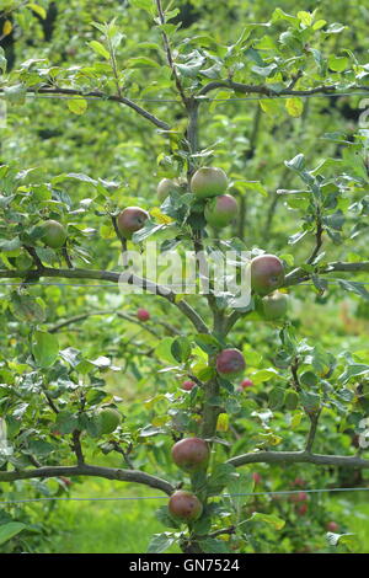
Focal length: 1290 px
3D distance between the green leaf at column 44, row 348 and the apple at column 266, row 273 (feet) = 1.5
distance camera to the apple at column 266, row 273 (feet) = 7.4
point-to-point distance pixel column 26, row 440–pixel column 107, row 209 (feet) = 1.5
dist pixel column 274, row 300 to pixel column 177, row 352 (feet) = 0.7
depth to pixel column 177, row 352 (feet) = 7.8
